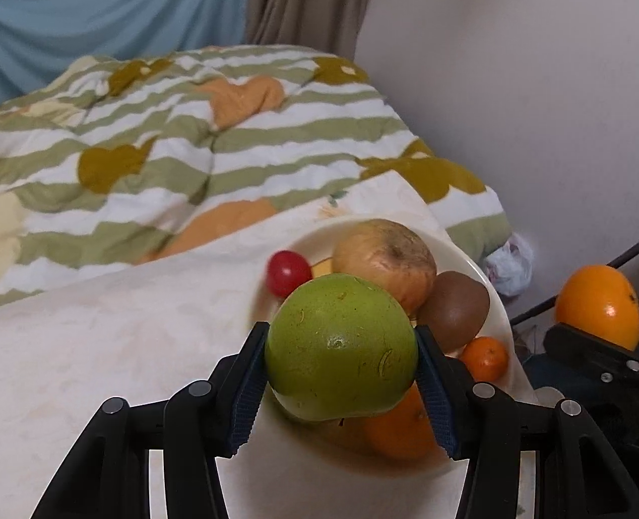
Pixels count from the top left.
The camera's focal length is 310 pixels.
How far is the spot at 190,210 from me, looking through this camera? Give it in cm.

47.9 centimeters

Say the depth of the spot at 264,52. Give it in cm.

87.6 centimeters

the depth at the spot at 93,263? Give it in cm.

35.6 centimeters

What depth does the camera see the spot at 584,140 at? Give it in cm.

42.3 centimeters

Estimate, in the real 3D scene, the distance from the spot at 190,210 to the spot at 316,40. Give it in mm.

1051 millimeters

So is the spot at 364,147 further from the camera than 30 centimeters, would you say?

yes

